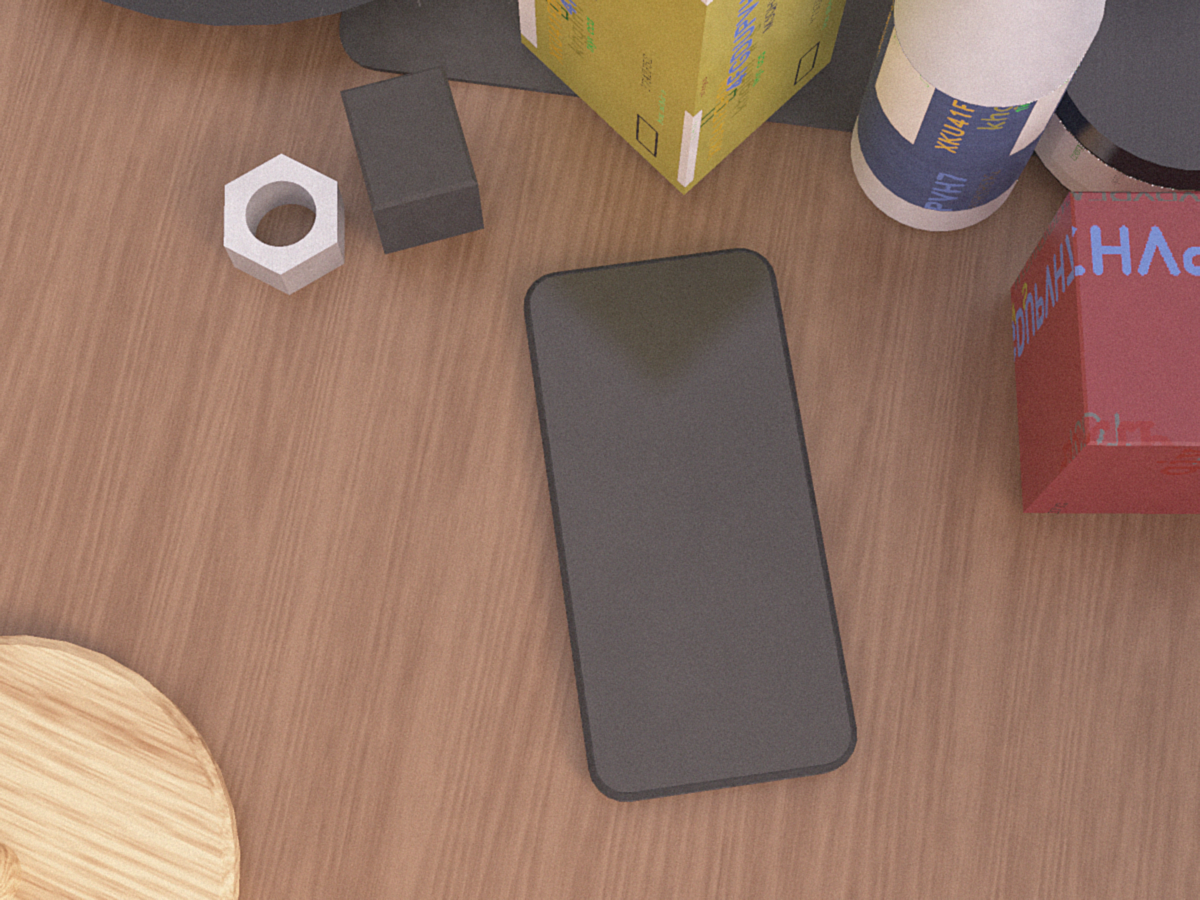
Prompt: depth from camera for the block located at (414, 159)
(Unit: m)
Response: 0.530 m

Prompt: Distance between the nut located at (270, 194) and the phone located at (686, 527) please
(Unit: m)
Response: 0.155 m

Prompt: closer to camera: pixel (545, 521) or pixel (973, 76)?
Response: Pixel (973, 76)

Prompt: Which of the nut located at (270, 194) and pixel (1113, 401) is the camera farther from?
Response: The nut located at (270, 194)

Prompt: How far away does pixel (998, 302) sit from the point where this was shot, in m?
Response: 0.557 m

